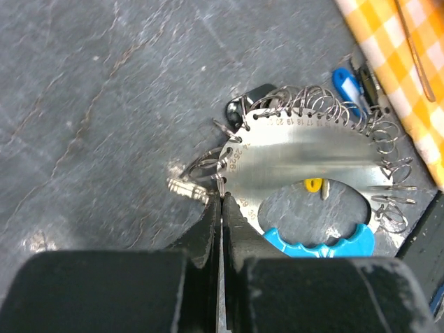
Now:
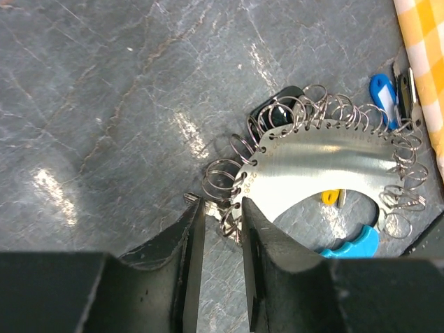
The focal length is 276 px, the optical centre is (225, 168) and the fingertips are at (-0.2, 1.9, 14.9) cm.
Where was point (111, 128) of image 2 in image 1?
[82, 131]
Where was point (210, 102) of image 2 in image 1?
[178, 102]
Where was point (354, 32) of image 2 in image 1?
[308, 34]
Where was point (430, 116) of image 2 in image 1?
[397, 103]
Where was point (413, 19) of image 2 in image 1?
[359, 19]
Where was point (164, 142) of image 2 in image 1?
[137, 141]
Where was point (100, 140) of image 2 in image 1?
[71, 144]
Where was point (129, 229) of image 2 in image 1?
[107, 232]
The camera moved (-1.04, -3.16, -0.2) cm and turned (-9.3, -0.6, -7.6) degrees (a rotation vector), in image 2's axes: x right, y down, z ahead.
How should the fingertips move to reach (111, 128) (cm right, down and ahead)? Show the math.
Same point in image 1: (82, 131)
Lens distortion: small
Corrected for the turn = (82, 131) rotated by (9.3, 0.6, 7.6) degrees = (89, 65)
Parallax in y = 65 − 128 = -63 px
Pixels from centre = 65 − 168 = -103 px
Depth = (focal length × move down − pixels from centre × move ahead) ÷ parallax = (276 × (-3.16) − (-103) × (-0.2)) ÷ (-63) = (-872.16 − 20.6) ÷ (-63) = -892.76 ÷ (-63) = 14.2 cm
Right of the camera = (x − centre x) × depth ÷ focal length = (111 − 225) × 14.2 ÷ 276 = -5.9 cm
Down from the camera = (y − centre y) × depth ÷ focal length = (128 − 168) × 14.2 ÷ 276 = -2.1 cm
From the fingertips = (right, down, depth) − fingertips = (-5.9, -2.1, 14.2) − (-0.2, 1.9, 14.9) = (-5.7, -4.0, -0.7) cm
Between the fingers? no
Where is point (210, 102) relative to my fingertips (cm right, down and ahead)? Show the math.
Same point in image 1: (178, 102)
Lens distortion: small
Corrected for the turn = (178, 102) rotated by (9.3, 0.6, 7.6) degrees = (191, 47)
Parallax in y = 47 − 102 = -55 px
Pixels from centre = 47 − 168 = -121 px
Depth = (focal length × move down − pixels from centre × move ahead) ÷ parallax = (276 × (-3.16) − (-121) × (-0.2)) ÷ (-55) = (-872.16 − 24.2) ÷ (-55) = -896.36 ÷ (-55) = 16.3 cm
Right of the camera = (x − centre x) × depth ÷ focal length = (210 − 225) × 16.3 ÷ 276 = -0.9 cm
Down from the camera = (y − centre y) × depth ÷ focal length = (102 − 168) × 16.3 ÷ 276 = -3.9 cm
From the fingertips = (right, down, depth) − fingertips = (-0.9, -3.9, 16.3) − (-0.2, 1.9, 14.9) = (-0.7, -5.8, 1.4) cm
Between the fingers? no
